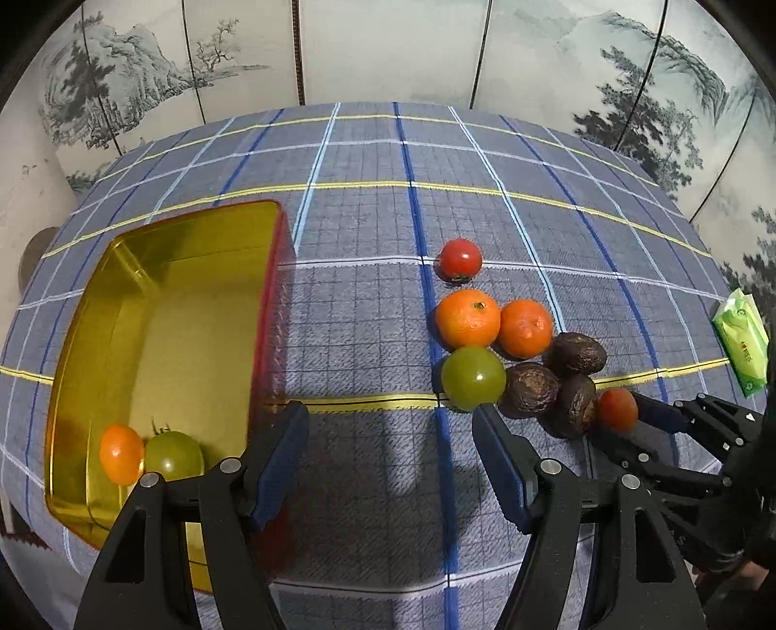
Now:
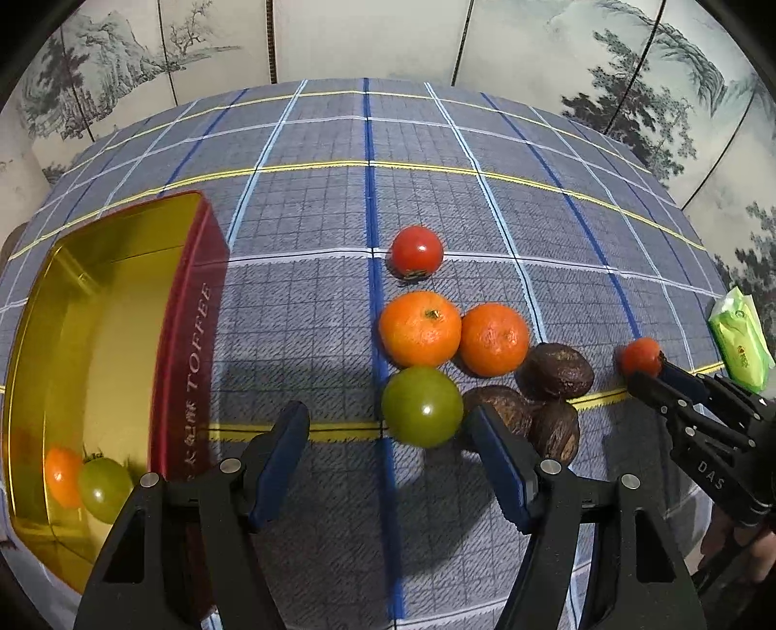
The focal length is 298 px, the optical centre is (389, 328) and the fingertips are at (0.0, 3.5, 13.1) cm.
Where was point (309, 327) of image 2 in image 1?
[375, 318]
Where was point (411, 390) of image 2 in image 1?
[466, 362]
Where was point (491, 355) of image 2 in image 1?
[524, 338]
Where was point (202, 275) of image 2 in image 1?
[281, 273]
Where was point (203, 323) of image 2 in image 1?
[282, 314]
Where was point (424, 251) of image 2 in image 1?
[467, 259]
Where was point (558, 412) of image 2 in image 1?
[580, 381]
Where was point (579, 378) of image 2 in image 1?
[596, 355]
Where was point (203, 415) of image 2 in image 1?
[282, 391]
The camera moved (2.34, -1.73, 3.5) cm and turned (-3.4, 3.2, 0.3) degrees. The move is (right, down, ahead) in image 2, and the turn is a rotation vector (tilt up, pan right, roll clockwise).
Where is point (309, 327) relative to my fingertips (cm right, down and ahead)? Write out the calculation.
Match in image 1: (375, 318)
Lens distortion: small
With the camera's turn undone = (375, 318) rotated by (3.4, -3.2, -0.3) degrees = (358, 300)
Parallax in x = 358 − 309 = 49 px
Pixels from centre = 358 − 389 = -31 px
Depth = (focal length × move right − pixels from centre × move ahead) / parallax = (298 × 2.34 − (-31) × 3.5) / 49 = (697.32 − (-108.5)) / 49 = 805.82 / 49 = 16.4 cm
Right of the camera = (x − centre x) × depth / focal length = (309 − 389) × 16.4 / 298 = -4.4 cm
Down from the camera = (y − centre y) × depth / focal length = (327 − 328) × 16.4 / 298 = -0.1 cm
From the fingertips = (right, down, depth) − fingertips = (-4.4, -0.1, 16.4) − (0.0, 3.5, 13.1) = (-4.4, -3.6, 3.3) cm
Between the fingers? no
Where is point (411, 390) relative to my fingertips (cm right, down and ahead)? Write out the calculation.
Match in image 1: (466, 362)
Lens distortion: small
With the camera's turn undone = (466, 362) rotated by (3.4, -3.2, -0.3) degrees = (448, 344)
Parallax in y = 344 − 390 = -46 px
Pixels from centre = 344 − 328 = 16 px
Depth = (focal length × move down − pixels from centre × move ahead) / parallax = (298 × (-1.73) − 16 × 3.5) / (-46) = (-515.54 − 56) / (-46) = -571.54 / (-46) = 12.4 cm
Right of the camera = (x − centre x) × depth / focal length = (411 − 389) × 12.4 / 298 = 0.9 cm
Down from the camera = (y − centre y) × depth / focal length = (390 − 328) × 12.4 / 298 = 2.6 cm
From the fingertips = (right, down, depth) − fingertips = (0.9, 2.6, 12.4) − (0.0, 3.5, 13.1) = (0.9, -0.9, -0.7) cm
Between the fingers? maybe
